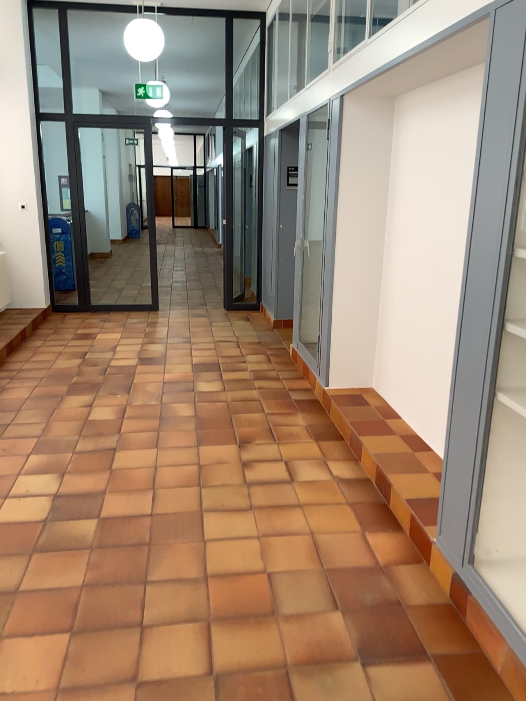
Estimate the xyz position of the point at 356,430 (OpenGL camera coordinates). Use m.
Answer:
(0.61, -0.56, -3.75)

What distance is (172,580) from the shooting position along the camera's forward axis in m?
2.37

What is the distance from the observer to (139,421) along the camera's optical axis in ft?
12.9

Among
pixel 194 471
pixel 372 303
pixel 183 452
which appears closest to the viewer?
pixel 194 471

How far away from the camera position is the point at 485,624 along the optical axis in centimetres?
204

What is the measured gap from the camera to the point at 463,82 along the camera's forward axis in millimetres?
2908

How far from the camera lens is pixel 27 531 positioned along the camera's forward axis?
8.81ft

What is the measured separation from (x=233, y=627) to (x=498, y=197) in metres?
1.79

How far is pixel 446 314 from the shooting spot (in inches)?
122

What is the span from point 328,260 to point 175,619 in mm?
2845

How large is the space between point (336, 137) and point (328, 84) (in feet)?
1.48

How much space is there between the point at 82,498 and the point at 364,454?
1577 millimetres

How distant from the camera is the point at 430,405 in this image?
3307 millimetres

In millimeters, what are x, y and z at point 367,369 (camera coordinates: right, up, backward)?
(803, -205, -4441)

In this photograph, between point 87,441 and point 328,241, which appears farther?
point 328,241

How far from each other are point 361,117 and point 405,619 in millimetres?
3106

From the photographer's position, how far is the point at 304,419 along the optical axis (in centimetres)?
406

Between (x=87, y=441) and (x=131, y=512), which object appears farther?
(x=87, y=441)

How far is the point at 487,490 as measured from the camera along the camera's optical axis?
7.35 ft

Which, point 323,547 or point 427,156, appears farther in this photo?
point 427,156

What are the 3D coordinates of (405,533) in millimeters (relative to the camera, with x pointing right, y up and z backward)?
(669, -891, -2711)

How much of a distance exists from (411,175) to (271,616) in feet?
8.88

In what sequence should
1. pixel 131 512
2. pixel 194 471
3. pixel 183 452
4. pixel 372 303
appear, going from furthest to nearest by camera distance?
pixel 372 303 > pixel 183 452 > pixel 194 471 > pixel 131 512
